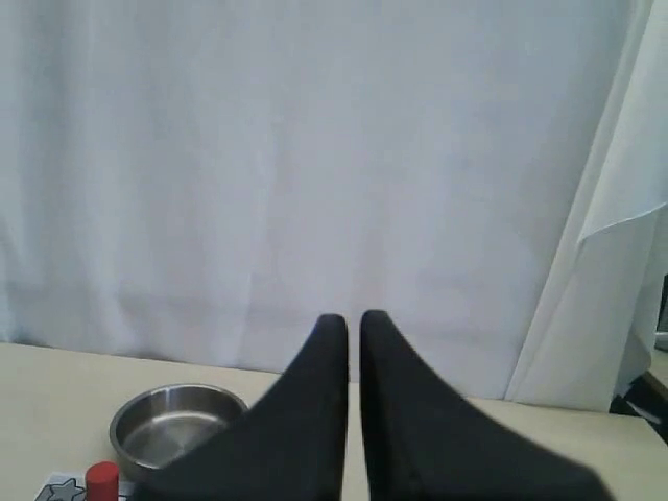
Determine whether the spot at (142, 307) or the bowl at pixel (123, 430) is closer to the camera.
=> It's the bowl at pixel (123, 430).
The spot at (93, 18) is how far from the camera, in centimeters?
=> 75.6cm, roughly.
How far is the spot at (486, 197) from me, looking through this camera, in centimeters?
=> It's 80.4cm away.
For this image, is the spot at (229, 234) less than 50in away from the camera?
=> Yes.
